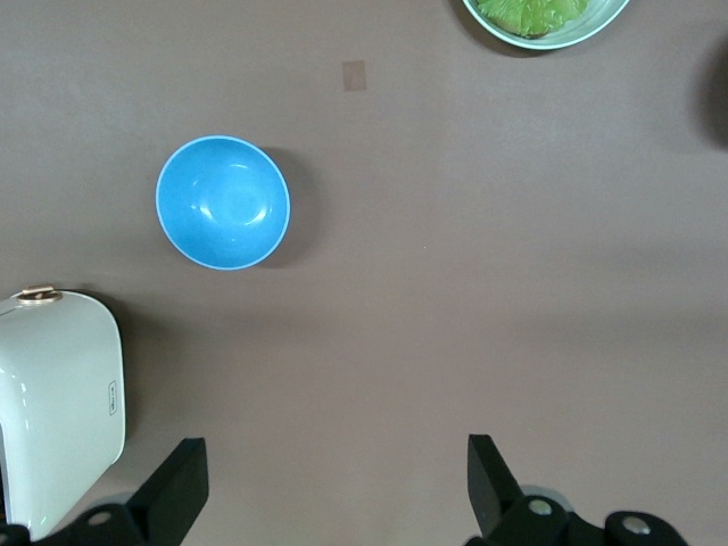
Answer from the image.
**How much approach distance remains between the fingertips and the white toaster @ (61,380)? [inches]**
10

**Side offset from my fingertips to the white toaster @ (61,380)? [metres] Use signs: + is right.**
-0.29

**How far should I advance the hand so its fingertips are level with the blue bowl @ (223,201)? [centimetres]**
33

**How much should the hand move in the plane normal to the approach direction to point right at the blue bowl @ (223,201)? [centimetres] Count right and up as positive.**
(-15, 12)

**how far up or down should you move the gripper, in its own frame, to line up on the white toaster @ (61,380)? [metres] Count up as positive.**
-0.06

